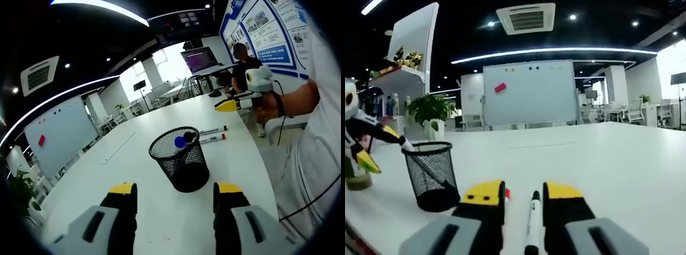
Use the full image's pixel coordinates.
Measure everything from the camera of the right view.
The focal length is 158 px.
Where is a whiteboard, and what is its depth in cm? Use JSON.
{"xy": [529, 94], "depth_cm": 148.0}
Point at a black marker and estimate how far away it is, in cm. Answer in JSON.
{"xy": [533, 222], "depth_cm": 14.5}
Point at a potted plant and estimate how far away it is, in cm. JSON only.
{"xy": [432, 110], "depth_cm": 87.7}
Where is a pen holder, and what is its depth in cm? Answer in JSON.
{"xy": [432, 174], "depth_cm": 17.7}
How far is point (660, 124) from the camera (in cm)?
319.9
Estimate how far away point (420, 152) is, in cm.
16.7
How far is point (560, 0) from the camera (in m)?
2.520
